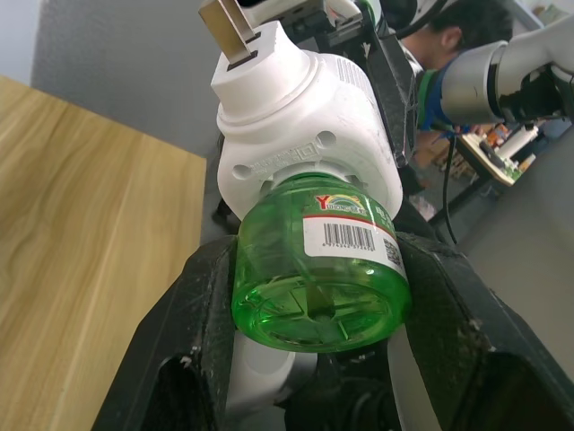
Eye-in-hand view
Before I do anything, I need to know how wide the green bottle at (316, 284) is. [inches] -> roughly 1.5 inches
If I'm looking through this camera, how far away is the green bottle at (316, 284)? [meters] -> roughly 0.071 meters
